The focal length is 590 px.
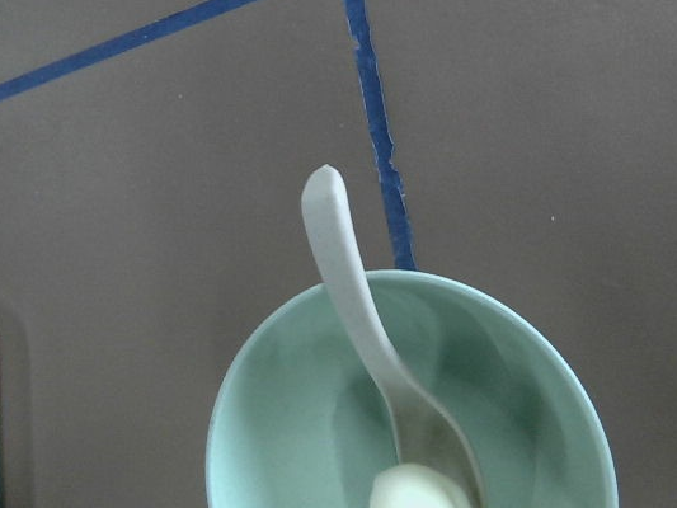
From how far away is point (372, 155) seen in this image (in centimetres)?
26.2

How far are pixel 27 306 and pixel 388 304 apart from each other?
0.217 meters

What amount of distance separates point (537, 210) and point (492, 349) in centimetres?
6.2

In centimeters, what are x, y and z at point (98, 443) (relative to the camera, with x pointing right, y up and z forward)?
(-12.1, -9.5, 30.4)

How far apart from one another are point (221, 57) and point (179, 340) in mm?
142

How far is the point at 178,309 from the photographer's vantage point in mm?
293

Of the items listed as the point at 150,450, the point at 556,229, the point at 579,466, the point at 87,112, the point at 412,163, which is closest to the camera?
the point at 579,466

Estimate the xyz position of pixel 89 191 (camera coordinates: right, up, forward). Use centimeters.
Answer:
(-13.3, 3.4, 31.8)

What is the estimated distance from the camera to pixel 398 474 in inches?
8.70

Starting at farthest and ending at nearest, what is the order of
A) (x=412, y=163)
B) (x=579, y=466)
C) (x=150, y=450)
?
1. (x=150, y=450)
2. (x=412, y=163)
3. (x=579, y=466)

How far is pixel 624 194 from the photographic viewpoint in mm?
225

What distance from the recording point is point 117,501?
297 mm

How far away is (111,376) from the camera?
30.4 centimetres

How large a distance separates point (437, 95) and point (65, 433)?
0.825 feet

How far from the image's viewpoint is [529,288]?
9.27 inches

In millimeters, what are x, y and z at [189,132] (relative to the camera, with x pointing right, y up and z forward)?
(-75, 61, 298)

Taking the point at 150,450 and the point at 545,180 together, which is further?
the point at 150,450

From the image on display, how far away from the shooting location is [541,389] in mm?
212

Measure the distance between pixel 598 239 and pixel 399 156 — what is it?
90 millimetres

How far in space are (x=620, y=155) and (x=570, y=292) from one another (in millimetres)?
58

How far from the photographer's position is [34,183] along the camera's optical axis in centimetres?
33.1

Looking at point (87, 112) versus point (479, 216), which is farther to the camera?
point (87, 112)

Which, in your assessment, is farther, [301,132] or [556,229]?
[301,132]
